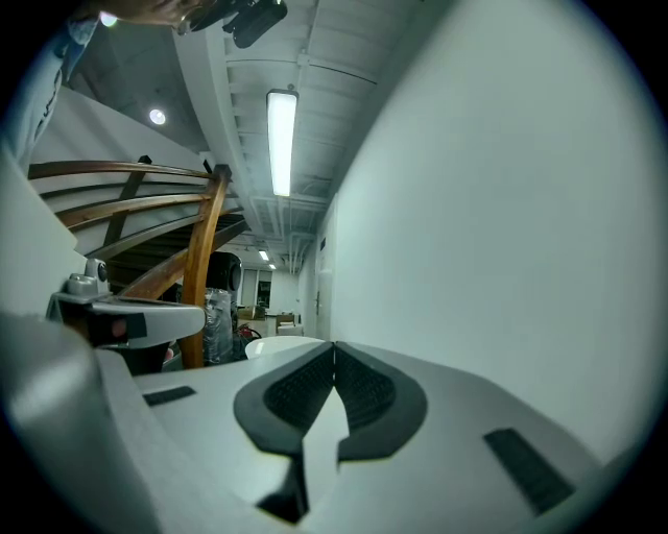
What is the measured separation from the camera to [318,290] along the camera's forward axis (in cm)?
207.6

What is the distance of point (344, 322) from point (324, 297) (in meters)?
0.734

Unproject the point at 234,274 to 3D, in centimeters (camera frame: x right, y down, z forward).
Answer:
(-166.3, 10.1, 236.0)

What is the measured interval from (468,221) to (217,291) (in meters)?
2.032

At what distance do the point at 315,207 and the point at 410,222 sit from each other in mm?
1723

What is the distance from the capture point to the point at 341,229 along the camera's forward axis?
1.240 meters

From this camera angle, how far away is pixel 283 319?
450.2 cm

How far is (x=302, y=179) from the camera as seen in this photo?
1.748 m

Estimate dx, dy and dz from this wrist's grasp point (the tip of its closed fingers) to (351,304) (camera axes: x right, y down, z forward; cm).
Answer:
(11.0, 16.3, 83.5)

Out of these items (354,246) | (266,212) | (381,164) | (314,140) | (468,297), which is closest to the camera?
(468,297)

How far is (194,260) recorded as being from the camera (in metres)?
1.010

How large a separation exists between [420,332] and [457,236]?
0.284m

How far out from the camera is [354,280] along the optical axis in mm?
921

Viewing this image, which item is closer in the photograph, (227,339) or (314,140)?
(314,140)

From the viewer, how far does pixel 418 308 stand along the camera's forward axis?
43.2 centimetres

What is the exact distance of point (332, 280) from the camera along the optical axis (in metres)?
1.345

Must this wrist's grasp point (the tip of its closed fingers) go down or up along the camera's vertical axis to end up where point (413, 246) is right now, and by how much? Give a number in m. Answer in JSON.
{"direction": "up", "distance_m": 0.124}

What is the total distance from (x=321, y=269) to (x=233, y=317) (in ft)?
6.136

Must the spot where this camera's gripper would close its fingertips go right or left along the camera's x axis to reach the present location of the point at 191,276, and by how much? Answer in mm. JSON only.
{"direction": "left", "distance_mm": 1114}

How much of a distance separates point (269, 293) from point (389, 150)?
4.495m

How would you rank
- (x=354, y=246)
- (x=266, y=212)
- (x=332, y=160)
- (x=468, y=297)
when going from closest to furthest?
(x=468, y=297) < (x=354, y=246) < (x=332, y=160) < (x=266, y=212)

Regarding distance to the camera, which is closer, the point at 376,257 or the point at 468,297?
the point at 468,297

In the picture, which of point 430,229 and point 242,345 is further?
point 242,345

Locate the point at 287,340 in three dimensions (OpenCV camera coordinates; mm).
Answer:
(-322, 494, 1004)

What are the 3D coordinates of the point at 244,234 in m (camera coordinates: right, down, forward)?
(-1.898, -0.735, 3.034)

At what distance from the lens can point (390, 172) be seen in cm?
60.0

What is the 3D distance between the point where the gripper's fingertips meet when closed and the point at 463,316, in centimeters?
35.4
